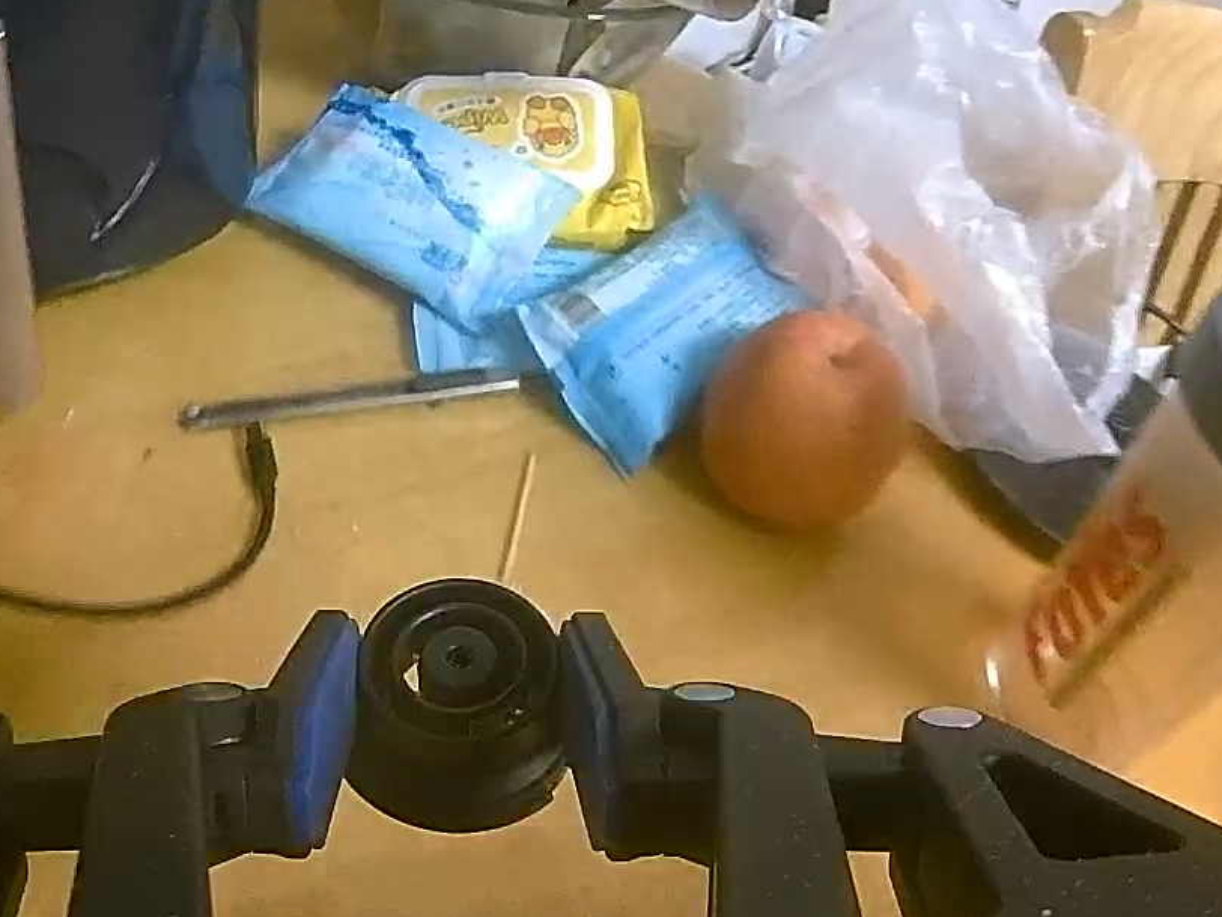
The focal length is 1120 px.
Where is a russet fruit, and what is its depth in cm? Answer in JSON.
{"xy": [804, 417], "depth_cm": 34.2}
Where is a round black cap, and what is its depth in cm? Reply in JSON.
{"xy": [461, 708], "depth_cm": 13.1}
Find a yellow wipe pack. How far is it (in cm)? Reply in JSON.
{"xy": [548, 136], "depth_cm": 42.6}
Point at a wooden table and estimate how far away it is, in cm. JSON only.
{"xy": [623, 572], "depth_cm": 34.3}
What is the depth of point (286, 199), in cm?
42.2
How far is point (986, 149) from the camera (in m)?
0.39
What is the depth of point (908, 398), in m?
0.36
